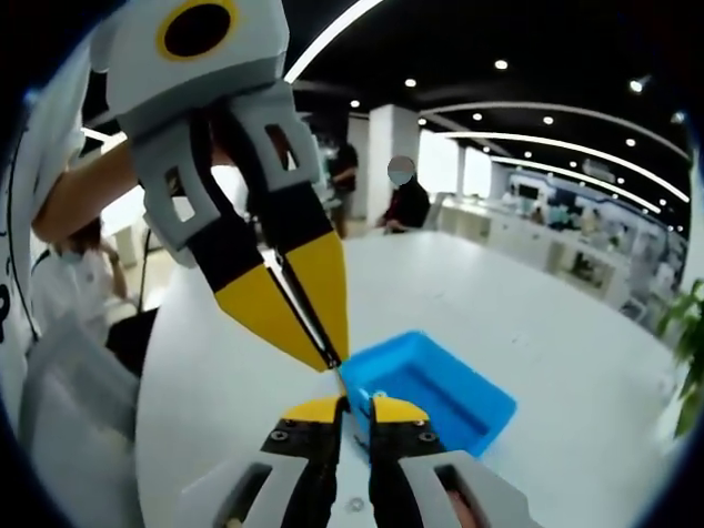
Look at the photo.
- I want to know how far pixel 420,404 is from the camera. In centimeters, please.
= 24.3
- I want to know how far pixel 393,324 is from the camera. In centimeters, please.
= 40.9
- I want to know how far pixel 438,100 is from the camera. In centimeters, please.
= 282.9
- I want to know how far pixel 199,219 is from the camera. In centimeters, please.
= 7.7
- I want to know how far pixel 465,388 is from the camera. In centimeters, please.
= 23.0
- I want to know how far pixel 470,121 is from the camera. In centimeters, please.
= 326.2
